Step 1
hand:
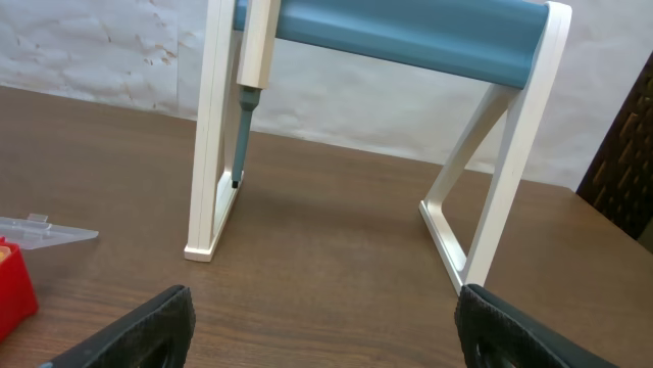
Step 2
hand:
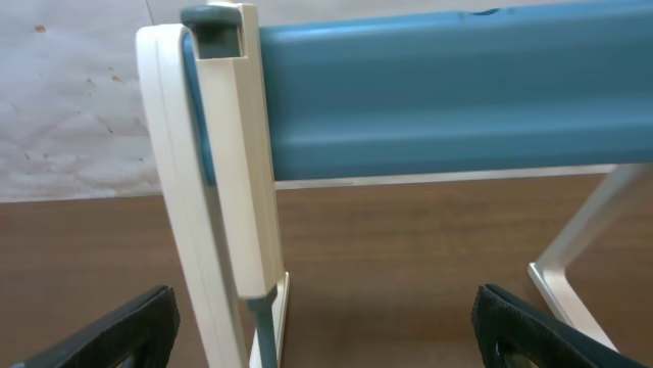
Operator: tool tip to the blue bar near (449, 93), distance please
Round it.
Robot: 11cm
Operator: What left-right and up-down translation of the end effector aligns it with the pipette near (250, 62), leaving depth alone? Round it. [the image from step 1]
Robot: Left: 6cm and up: 4cm
